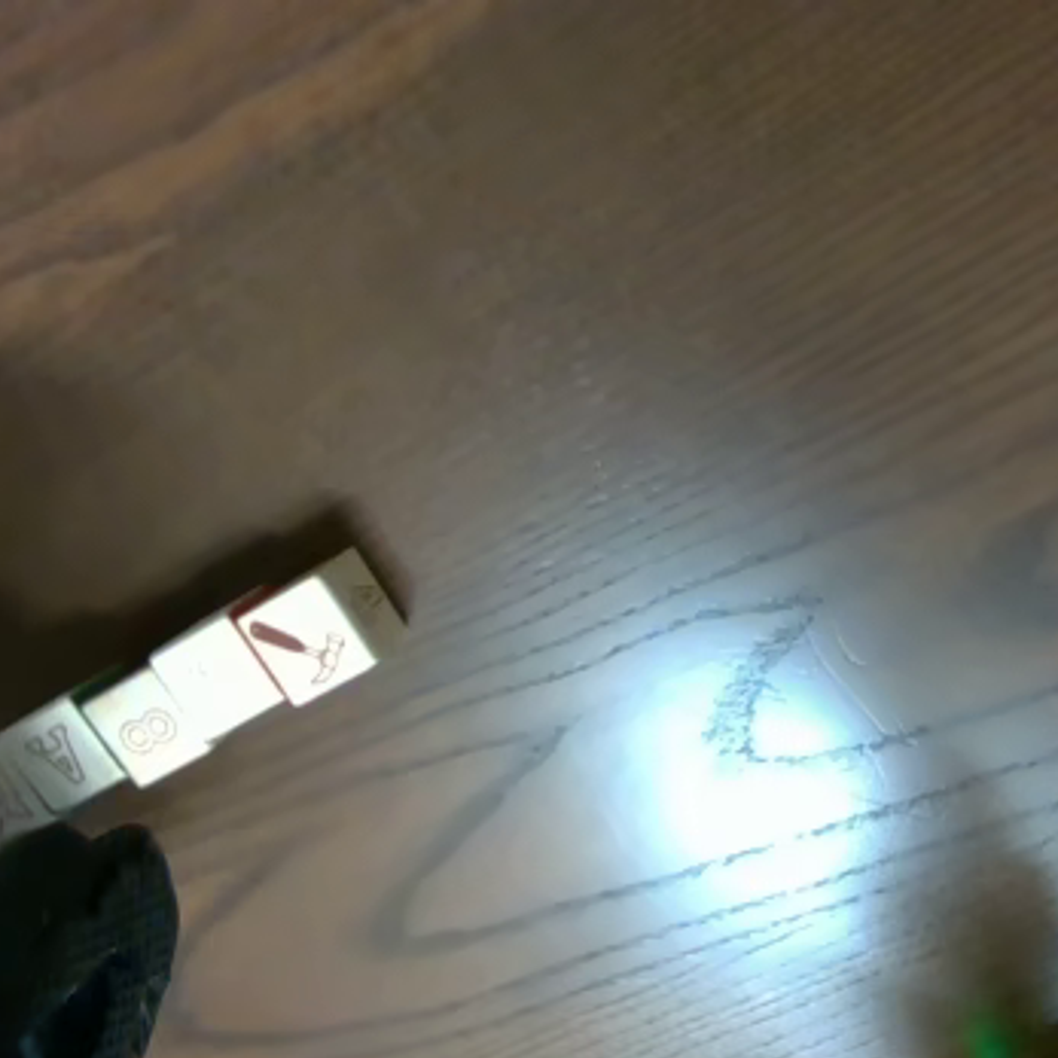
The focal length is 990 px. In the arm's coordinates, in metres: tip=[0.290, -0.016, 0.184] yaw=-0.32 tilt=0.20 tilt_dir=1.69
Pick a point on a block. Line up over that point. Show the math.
Block: at (147, 730)
Where the gripper would land: (708, 501)
Gap right in the image ≈ -0.161 m
Gap up in the image ≈ -0.065 m
Image right, in the arm's axes = (cos(yaw), sin(yaw)) = (cos(-0.32), sin(-0.32)) = (0.949, -0.315)
Image up, in the arm's axes = (-sin(yaw), cos(yaw)) = (0.315, 0.949)
Move = gap right · image right + gap up · image up = -0.161 · (0.949, -0.315) + (-0.065) · (0.315, 0.949) = (-0.173, -0.011) m
New position = tip + move = (0.290, -0.016) + (-0.173, -0.011) = (0.117, -0.027) m
Distance to move = √((-0.173)² + (-0.011)²) = 0.173 m
Lined up before the move (within 0.02 m)? 0.173 ≥ 0.02, so no
